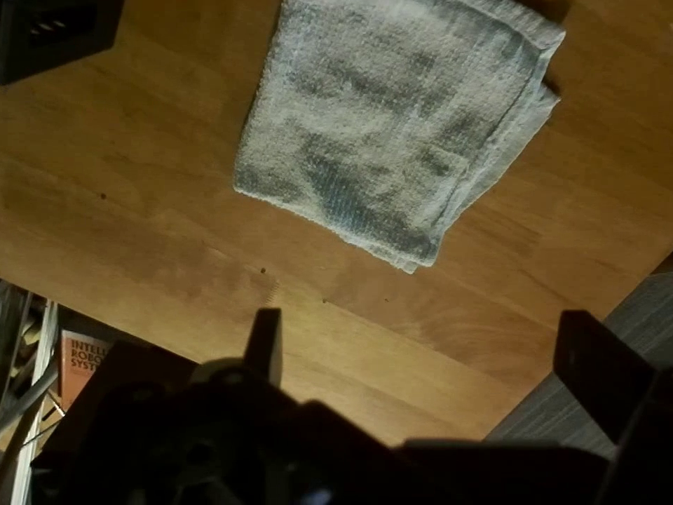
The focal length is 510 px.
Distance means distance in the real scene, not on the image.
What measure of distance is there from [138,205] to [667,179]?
0.438 metres

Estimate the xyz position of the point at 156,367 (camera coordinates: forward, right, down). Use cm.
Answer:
(95.3, -33.6, 21.5)

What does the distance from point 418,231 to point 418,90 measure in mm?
113

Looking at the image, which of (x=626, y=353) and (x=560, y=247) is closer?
(x=626, y=353)

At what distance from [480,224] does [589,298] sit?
123mm

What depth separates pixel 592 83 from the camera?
372 millimetres

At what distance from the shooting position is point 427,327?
1.629ft

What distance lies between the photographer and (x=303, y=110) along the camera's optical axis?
1.277 ft

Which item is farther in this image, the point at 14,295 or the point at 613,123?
the point at 14,295

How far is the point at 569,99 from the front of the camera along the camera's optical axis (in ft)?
1.244

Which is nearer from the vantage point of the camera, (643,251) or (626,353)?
(626,353)

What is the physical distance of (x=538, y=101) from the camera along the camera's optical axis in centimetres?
37.3

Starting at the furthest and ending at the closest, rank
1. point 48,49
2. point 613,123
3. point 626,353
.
point 613,123 → point 48,49 → point 626,353

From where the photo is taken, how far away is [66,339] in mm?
1026

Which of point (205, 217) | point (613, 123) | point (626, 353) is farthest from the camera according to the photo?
point (205, 217)

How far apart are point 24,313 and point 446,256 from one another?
1604mm

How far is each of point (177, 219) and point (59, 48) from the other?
0.180 m

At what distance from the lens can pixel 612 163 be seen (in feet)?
1.310

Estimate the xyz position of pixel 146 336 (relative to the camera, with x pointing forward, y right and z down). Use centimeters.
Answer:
(54.4, -20.3, 9.0)

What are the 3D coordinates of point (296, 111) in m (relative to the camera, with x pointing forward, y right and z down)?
(0.390, -0.031, -0.107)

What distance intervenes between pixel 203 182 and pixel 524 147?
0.264m

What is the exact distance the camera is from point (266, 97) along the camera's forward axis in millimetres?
386

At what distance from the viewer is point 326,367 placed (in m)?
0.536
